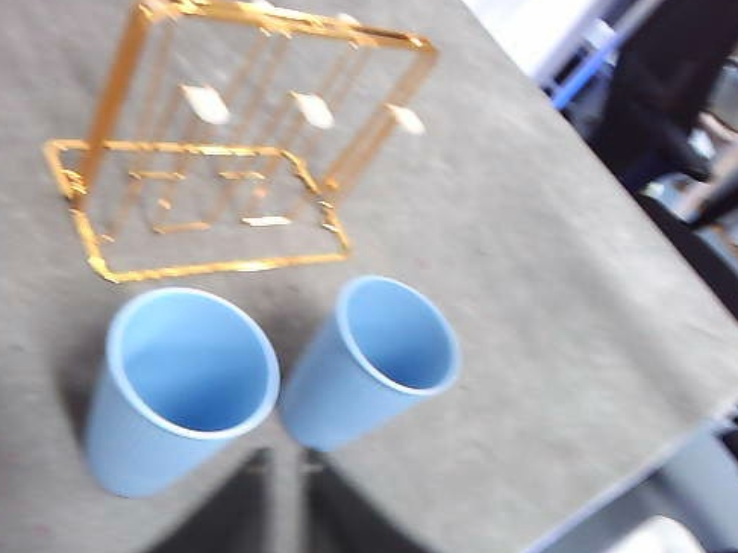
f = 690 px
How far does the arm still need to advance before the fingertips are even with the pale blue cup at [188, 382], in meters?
The pale blue cup at [188, 382] is 0.241 meters ahead.
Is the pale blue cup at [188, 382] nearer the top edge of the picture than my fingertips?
Yes.
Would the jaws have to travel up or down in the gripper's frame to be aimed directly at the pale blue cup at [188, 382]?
To aim directly at the pale blue cup at [188, 382], the end effector must shift, in its own frame, down.
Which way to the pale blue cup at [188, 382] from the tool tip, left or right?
It's left for the pale blue cup at [188, 382].
